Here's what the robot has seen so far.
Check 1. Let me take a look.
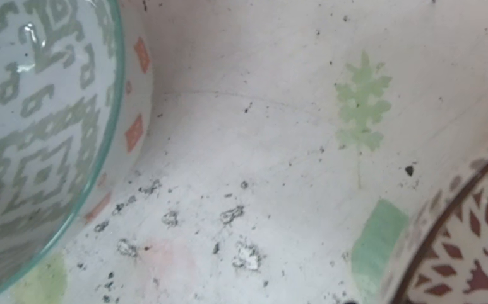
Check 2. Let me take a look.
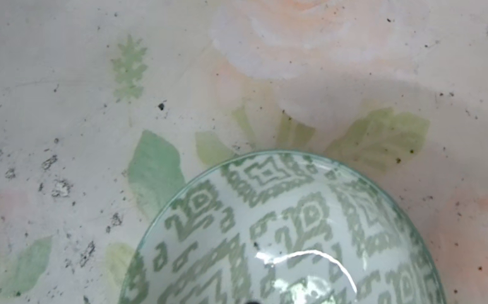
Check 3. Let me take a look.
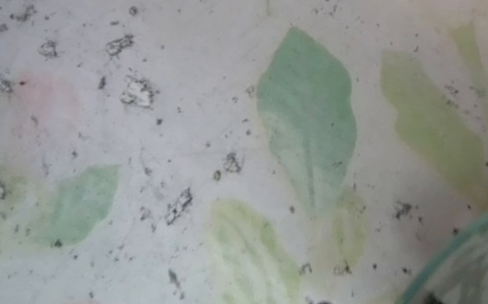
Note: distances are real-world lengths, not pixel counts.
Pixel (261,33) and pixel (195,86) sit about one inch from each other.
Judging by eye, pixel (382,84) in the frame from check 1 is six inches from the camera.
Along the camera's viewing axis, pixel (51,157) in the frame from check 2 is eleven inches out.
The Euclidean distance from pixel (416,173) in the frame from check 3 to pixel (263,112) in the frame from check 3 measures two inches.
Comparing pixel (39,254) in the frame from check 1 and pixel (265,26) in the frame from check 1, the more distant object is pixel (265,26) in the frame from check 1.
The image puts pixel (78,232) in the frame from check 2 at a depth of ten inches.
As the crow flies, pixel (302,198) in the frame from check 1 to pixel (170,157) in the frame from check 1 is two inches.
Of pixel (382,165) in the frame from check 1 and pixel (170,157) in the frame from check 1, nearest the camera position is pixel (382,165) in the frame from check 1.
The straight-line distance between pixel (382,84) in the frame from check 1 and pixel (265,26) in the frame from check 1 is two inches.
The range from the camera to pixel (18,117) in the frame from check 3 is seven inches.
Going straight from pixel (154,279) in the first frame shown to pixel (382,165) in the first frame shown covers four inches.
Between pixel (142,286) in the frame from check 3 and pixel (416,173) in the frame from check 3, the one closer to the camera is pixel (416,173) in the frame from check 3.
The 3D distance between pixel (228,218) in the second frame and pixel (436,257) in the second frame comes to four inches.
